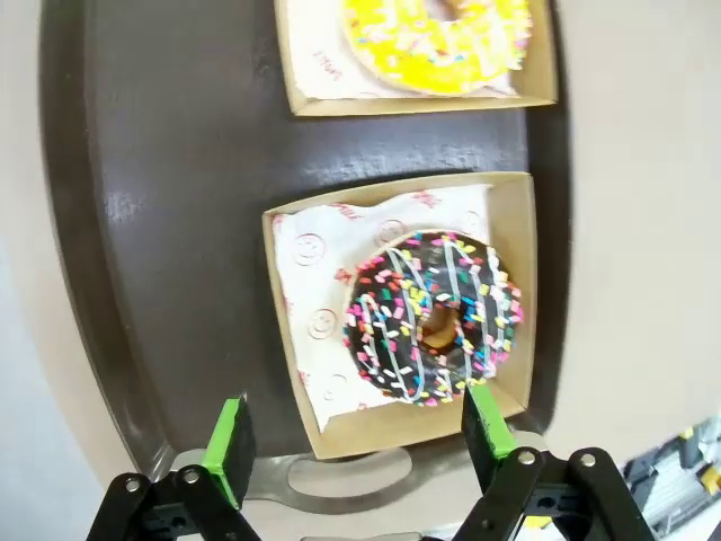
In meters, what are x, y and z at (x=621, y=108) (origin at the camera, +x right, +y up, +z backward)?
(0.176, 0.112, -0.219)

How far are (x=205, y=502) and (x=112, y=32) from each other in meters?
0.236

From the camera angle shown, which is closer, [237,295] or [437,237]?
[437,237]

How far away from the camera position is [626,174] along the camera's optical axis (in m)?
0.233

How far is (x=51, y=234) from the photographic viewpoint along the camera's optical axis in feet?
0.661

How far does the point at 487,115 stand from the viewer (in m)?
0.210

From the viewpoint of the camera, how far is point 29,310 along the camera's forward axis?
211mm

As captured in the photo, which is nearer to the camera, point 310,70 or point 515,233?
point 310,70

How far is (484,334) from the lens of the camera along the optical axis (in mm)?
200

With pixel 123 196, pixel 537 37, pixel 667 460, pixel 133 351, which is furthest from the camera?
pixel 667 460

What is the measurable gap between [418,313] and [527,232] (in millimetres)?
75

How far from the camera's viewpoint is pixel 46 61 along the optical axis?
5.98 inches

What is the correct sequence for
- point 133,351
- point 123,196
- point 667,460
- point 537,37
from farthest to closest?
point 667,460
point 133,351
point 123,196
point 537,37

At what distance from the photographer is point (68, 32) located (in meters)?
0.159

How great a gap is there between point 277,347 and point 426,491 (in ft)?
0.471

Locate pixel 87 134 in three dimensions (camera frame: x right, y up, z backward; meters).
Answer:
(-0.155, 0.080, -0.185)

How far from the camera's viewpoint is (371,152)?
20.9 cm

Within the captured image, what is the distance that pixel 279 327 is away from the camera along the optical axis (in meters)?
0.229

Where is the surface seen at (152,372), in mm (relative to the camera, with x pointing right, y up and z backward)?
(-131, -61, -230)

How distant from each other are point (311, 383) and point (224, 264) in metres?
0.084

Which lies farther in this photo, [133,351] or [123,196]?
[133,351]

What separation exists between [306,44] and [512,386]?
0.736 ft

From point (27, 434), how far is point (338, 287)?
0.291m
